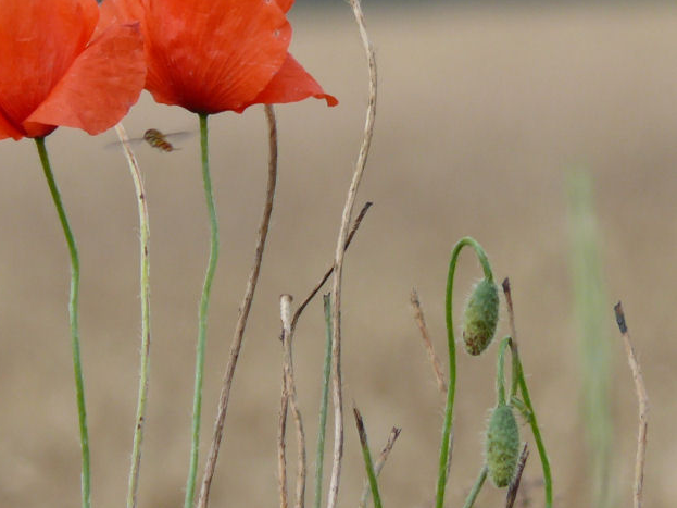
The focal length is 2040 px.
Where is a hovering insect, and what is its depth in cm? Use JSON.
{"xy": [159, 139], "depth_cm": 49.9}
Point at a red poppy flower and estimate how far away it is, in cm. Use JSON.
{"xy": [215, 33], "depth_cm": 47.1}
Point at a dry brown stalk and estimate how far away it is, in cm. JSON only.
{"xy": [338, 262], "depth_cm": 46.4}
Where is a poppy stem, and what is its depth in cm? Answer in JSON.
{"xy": [195, 442], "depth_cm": 42.2}
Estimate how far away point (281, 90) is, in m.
0.47
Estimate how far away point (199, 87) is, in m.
0.47
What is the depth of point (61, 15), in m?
0.46
